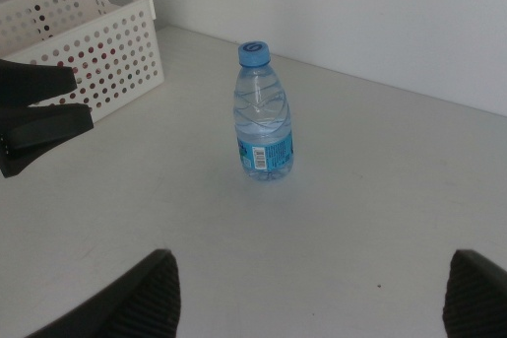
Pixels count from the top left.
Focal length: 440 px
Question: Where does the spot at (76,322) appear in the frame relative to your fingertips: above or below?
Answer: In the frame, the spot at (76,322) is below the fingertips.

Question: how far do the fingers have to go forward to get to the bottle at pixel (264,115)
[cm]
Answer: It's 36.8 cm.

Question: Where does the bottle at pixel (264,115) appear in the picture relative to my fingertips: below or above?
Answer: In the picture, the bottle at pixel (264,115) is above the fingertips.

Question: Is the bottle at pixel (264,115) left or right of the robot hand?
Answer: Looks like left.

